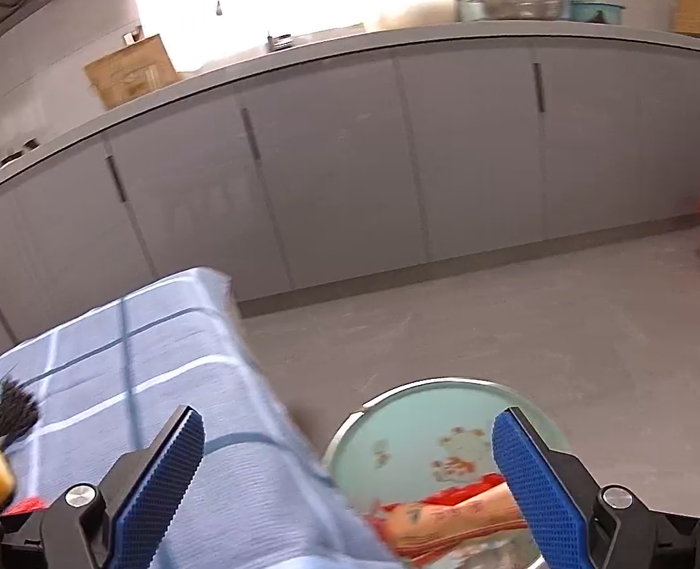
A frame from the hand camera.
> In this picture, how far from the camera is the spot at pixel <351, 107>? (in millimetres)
1039
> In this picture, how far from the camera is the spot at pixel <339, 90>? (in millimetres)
1015
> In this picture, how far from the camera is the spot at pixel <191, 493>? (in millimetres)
211
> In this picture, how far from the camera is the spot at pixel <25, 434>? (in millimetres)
277
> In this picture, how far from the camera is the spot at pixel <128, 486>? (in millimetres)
71
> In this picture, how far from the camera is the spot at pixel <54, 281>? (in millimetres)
1209
